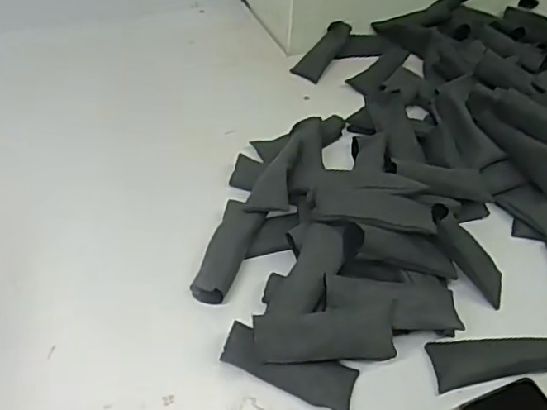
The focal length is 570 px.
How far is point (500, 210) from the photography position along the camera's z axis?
0.59 metres

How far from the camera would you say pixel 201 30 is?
0.80 meters

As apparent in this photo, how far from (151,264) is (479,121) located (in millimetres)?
367

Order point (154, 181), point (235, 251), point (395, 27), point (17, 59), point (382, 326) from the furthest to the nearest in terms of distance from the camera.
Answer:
point (395, 27) → point (17, 59) → point (154, 181) → point (235, 251) → point (382, 326)

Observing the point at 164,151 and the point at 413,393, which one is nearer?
the point at 413,393

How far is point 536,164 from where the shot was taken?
1.858 ft

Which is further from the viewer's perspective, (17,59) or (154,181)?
(17,59)

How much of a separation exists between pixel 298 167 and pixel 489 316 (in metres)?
0.22

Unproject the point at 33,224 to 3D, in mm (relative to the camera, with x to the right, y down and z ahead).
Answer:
(-229, 19, 546)

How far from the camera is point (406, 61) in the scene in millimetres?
796

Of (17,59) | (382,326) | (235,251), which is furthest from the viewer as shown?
(17,59)

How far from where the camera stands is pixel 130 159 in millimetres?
618

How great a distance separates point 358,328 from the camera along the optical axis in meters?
0.42

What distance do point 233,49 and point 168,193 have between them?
28.0cm

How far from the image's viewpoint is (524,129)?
1.861 feet

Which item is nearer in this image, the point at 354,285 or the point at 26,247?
the point at 354,285

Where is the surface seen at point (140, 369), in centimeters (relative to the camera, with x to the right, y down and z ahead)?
(-10.4, 12.8, 44.5)

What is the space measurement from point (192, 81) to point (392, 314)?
407mm

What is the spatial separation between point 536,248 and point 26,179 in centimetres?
51.9

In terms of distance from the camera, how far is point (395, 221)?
0.47m

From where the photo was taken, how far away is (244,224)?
1.700ft

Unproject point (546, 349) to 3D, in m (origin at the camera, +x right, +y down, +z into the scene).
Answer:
(0.218, 0.115, 0.458)

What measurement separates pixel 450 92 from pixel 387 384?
1.137ft
